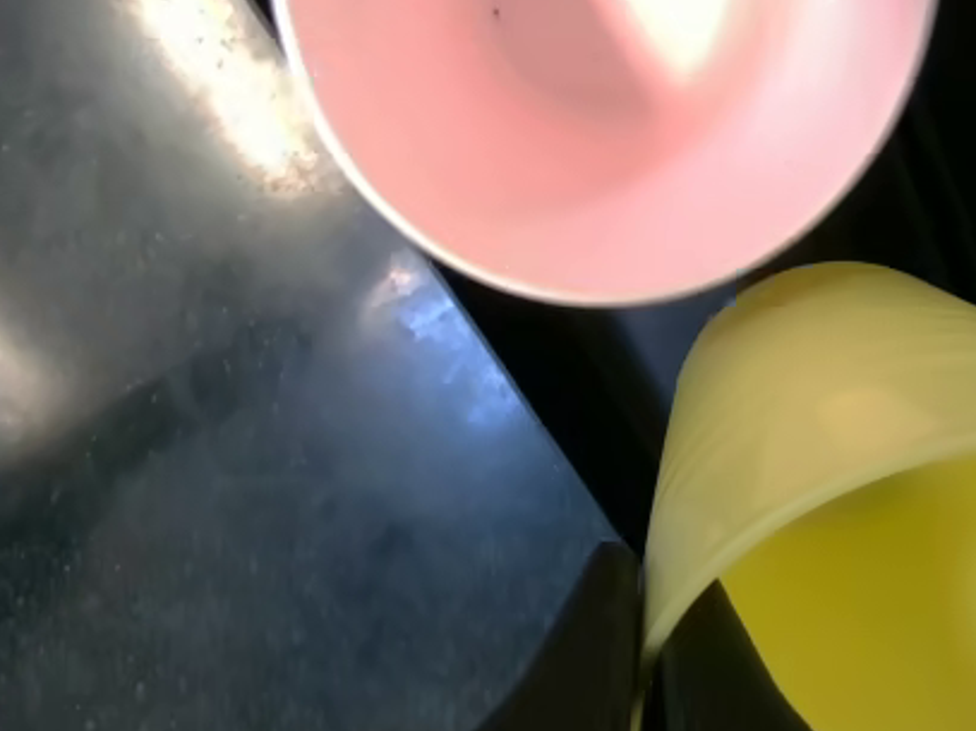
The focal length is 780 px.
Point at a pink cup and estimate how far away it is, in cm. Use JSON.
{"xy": [607, 92], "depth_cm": 16.0}
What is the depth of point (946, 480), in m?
0.145
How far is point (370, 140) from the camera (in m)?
0.100
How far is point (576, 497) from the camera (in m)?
0.219
